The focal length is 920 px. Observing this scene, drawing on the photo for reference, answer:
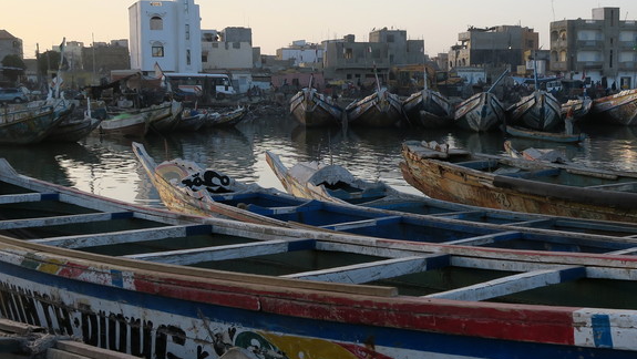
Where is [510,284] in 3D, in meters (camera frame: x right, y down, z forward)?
(1.02, 0.56, 4.86)

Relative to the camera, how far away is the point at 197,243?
25.3ft

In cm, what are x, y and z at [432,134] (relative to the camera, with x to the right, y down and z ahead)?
(526, -207, 4232)

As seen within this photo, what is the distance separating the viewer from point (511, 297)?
513cm

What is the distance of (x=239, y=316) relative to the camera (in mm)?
5166

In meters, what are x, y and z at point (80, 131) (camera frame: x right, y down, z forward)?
(-8.63, -1.74, 34.96)

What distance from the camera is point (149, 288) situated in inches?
220

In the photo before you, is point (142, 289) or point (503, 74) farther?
point (503, 74)

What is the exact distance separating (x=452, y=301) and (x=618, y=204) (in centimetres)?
627

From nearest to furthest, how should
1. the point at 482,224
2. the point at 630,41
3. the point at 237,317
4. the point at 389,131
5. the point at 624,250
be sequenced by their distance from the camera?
the point at 237,317
the point at 624,250
the point at 482,224
the point at 389,131
the point at 630,41

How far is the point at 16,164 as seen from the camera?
27877mm

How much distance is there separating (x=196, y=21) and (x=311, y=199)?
6386 cm

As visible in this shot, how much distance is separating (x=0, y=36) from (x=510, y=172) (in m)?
74.6

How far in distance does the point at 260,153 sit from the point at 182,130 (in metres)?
9.93

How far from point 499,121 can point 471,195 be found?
28.9 metres

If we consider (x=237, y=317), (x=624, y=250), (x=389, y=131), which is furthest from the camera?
(x=389, y=131)

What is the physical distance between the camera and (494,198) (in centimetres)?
1229

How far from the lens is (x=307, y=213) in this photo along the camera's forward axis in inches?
356

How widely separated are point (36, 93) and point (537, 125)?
28.5 meters

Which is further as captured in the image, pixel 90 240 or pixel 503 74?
pixel 503 74

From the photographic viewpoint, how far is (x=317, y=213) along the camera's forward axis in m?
9.07

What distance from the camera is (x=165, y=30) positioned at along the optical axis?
230ft

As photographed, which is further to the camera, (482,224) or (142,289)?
(482,224)
